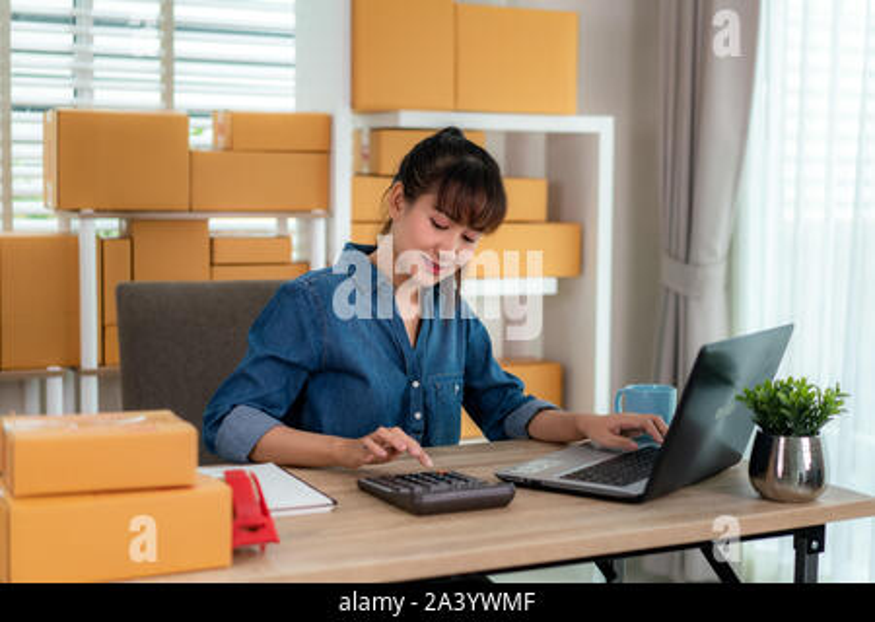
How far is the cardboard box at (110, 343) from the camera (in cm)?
273.0
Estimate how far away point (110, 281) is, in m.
2.72
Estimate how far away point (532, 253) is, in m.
2.98
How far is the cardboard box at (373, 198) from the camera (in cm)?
280.9
